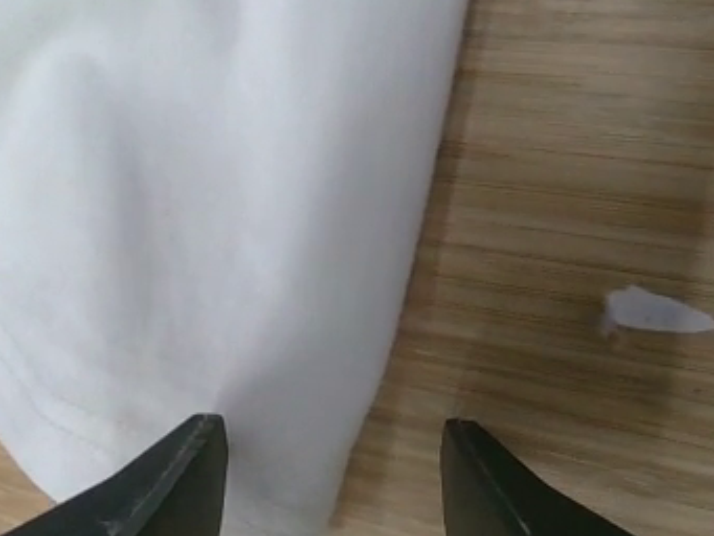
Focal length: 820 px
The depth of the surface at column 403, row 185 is 13.3cm.
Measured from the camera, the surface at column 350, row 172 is 13.2cm away.
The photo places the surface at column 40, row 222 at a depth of 15.4cm.
